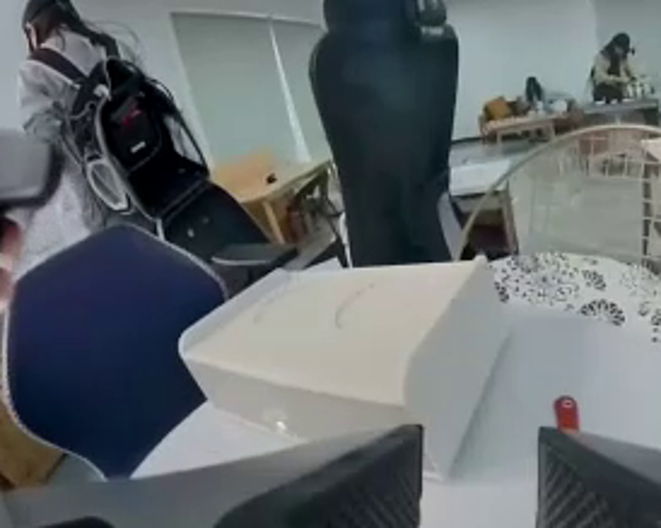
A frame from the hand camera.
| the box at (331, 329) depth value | 0.283 meters. |
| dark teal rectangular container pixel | No dark teal rectangular container visible. |
